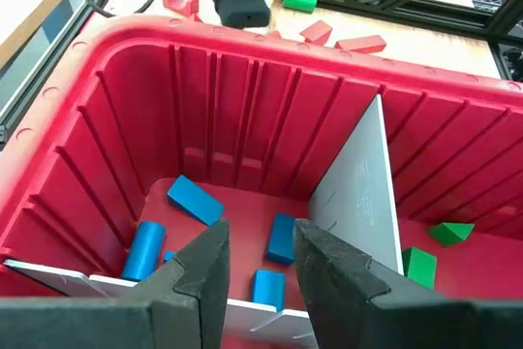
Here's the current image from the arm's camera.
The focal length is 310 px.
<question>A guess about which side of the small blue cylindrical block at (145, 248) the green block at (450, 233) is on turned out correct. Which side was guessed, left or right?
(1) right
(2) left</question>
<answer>(1) right</answer>
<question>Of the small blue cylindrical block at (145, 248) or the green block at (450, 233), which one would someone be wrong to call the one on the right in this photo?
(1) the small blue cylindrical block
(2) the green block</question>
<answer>(1) the small blue cylindrical block</answer>
